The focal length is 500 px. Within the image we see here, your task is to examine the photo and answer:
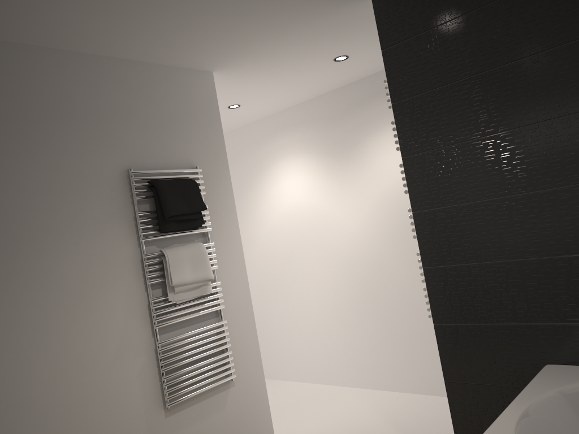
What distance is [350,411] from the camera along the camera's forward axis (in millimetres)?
3795

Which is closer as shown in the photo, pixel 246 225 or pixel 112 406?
pixel 112 406

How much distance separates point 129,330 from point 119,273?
0.98 ft

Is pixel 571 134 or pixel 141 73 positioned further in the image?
pixel 141 73

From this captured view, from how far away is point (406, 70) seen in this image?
247 centimetres

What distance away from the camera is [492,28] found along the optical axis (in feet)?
7.16

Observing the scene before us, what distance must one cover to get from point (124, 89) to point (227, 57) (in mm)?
658

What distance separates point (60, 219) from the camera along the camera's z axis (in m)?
2.40

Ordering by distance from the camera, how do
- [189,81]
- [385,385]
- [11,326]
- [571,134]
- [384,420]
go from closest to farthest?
1. [571,134]
2. [11,326]
3. [189,81]
4. [384,420]
5. [385,385]

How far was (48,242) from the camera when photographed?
92.1 inches

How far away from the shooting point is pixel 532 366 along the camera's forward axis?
2173 millimetres

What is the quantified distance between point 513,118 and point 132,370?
217cm

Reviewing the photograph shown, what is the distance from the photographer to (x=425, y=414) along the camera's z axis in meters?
3.50

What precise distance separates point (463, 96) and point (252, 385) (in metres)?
2.06

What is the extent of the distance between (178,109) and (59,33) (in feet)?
2.66

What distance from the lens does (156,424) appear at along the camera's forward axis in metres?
2.58

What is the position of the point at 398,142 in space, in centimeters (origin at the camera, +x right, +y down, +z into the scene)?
(56, -30, 259)

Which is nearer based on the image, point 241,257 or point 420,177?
point 420,177

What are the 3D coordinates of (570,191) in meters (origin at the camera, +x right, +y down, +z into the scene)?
(1.14, -0.04, 2.03)

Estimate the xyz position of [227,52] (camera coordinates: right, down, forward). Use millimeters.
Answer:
(-372, -880, 2984)

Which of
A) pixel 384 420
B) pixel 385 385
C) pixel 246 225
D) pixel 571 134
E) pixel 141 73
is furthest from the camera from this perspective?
pixel 246 225

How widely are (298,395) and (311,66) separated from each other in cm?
278

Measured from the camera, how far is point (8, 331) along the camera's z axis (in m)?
2.15
